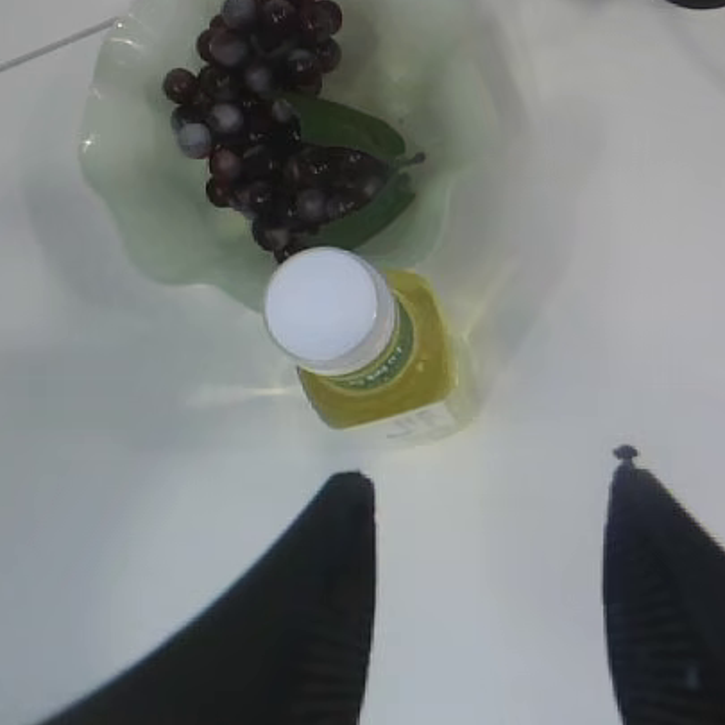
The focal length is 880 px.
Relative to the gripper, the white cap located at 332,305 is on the left.
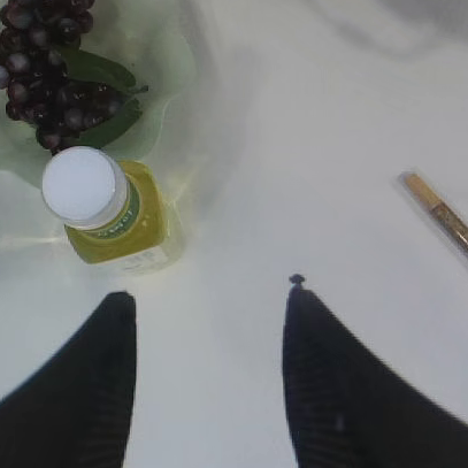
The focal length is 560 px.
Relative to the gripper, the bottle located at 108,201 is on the left.
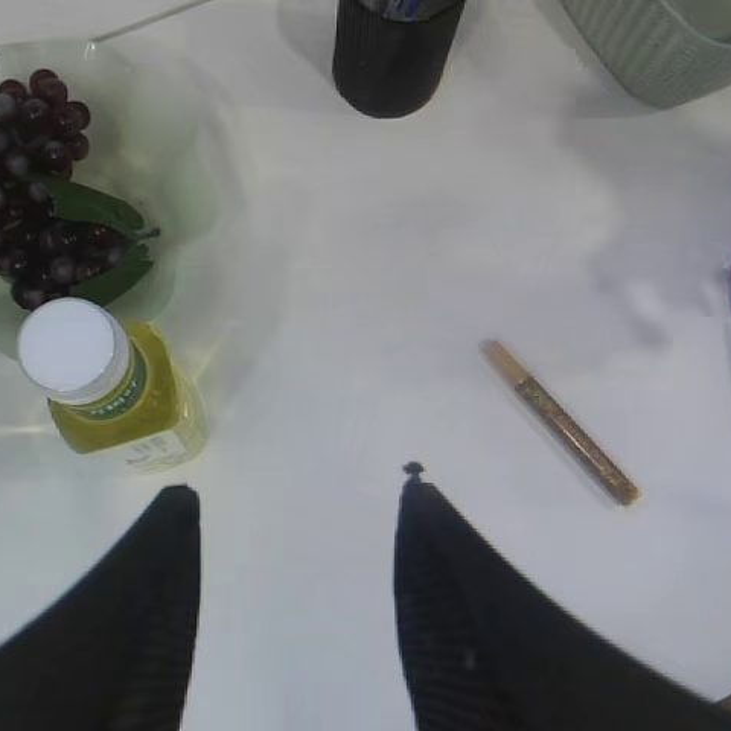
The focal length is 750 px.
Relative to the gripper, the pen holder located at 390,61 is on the right.
